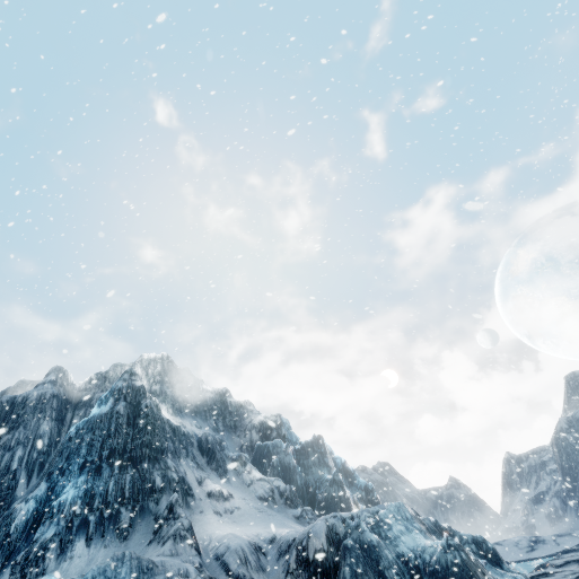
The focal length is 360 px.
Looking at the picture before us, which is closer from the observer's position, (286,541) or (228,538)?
(286,541)

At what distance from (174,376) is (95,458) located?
799 inches

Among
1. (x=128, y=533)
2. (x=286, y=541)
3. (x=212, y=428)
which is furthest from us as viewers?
(x=212, y=428)

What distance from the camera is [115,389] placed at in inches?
1092

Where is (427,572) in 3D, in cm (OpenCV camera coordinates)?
(544, 1136, 1335)

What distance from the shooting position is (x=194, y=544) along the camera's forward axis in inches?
607

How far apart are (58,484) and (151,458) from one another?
17.9 feet

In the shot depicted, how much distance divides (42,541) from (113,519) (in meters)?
3.31

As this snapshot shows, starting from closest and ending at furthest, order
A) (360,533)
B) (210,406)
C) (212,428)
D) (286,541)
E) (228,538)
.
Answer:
(360,533), (286,541), (228,538), (212,428), (210,406)

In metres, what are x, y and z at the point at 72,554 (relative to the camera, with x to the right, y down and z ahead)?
(-10.95, 13.57, 17.01)

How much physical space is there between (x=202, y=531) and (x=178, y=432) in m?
11.0

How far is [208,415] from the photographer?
134 feet

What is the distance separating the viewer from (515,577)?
46.1 ft

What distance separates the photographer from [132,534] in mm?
18585

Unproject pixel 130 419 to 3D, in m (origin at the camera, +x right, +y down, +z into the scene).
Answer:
(-11.70, 9.84, 25.65)

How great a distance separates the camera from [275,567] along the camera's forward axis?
15186 millimetres

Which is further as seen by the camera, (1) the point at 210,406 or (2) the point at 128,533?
(1) the point at 210,406

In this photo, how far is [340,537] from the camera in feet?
50.1

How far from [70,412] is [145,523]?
21.6m

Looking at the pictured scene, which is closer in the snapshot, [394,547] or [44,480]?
[394,547]

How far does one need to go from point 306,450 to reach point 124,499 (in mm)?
18712

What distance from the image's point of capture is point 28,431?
1198 inches

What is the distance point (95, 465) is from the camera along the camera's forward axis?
2202cm
